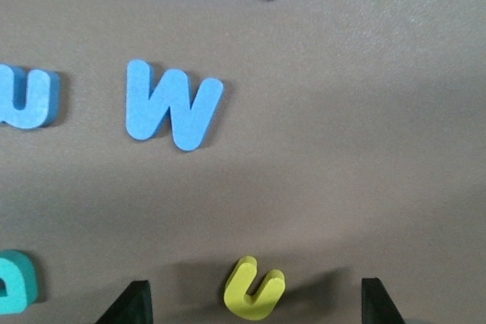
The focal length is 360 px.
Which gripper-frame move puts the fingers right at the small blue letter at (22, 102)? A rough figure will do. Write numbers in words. Nine centimetres left, then eight centimetres up, then one centimetre back.
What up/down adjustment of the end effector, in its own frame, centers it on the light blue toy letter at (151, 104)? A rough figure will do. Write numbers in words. Eight centimetres up.
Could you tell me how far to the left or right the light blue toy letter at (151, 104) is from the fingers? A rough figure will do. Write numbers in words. Four centimetres left.
